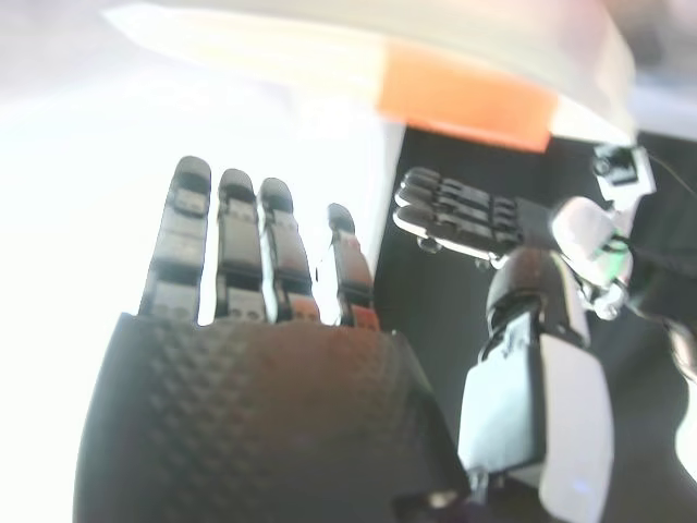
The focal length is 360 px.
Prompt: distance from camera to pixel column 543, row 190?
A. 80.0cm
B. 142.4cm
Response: A. 80.0cm

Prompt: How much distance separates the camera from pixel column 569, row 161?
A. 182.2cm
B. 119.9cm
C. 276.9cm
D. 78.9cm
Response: D. 78.9cm

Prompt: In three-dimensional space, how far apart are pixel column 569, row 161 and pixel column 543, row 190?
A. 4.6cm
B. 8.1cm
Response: B. 8.1cm

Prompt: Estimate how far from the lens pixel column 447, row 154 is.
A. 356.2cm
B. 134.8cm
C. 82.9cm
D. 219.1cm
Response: C. 82.9cm

